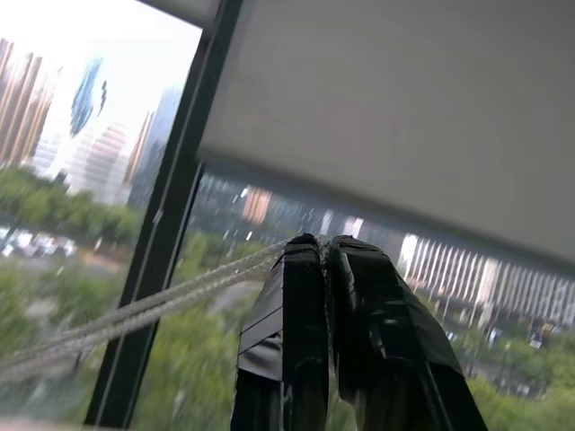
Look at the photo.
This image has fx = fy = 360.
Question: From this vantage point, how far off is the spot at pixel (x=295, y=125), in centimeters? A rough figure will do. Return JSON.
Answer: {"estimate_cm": 49}

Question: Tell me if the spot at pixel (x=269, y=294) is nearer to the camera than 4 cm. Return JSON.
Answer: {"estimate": false}

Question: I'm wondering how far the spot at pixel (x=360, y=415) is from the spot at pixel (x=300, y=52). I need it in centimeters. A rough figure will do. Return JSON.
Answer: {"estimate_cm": 50}

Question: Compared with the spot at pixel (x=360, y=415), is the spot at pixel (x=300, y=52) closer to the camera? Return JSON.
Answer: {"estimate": false}

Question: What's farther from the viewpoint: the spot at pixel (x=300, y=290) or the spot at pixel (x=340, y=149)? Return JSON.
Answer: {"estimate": "spot at pixel (x=340, y=149)"}

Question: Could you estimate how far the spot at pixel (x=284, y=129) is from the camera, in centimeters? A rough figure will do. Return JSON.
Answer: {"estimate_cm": 49}

